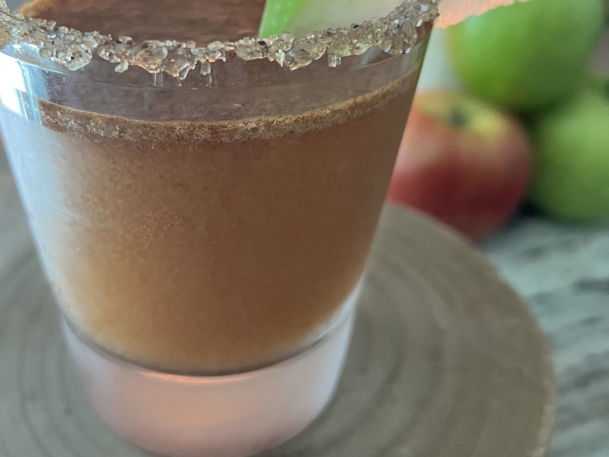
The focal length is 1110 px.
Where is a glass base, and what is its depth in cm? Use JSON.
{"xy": [213, 398], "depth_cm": 23.7}
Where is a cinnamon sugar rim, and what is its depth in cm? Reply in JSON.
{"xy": [182, 51], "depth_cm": 18.9}
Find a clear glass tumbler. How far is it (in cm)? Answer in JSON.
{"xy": [196, 174], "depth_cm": 20.3}
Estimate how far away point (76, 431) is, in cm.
23.9
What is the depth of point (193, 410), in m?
0.24
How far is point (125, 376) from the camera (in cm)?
23.8
